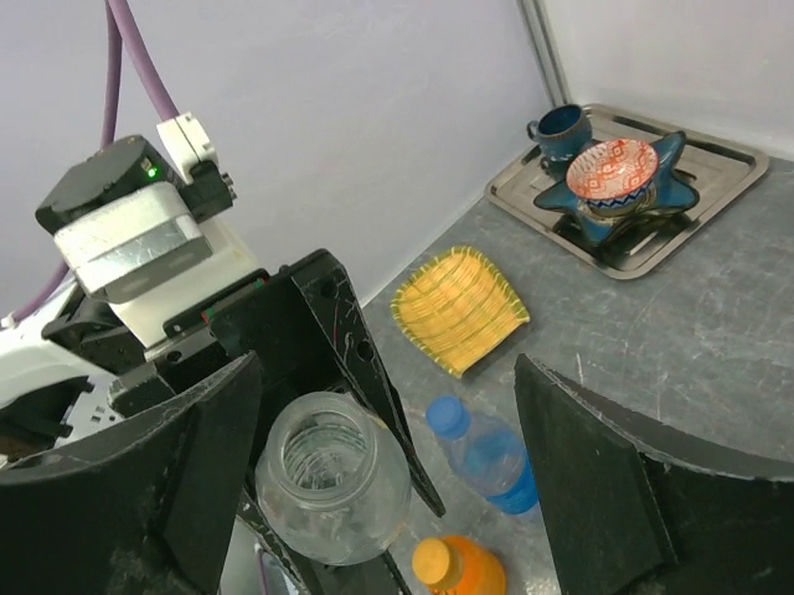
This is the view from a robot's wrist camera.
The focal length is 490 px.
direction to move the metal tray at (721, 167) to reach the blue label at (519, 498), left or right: left
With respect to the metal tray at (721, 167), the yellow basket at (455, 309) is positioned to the left in the frame.
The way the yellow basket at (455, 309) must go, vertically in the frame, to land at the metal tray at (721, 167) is up.
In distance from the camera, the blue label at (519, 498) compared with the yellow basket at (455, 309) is closer.
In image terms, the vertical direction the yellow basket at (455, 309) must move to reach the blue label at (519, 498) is down.
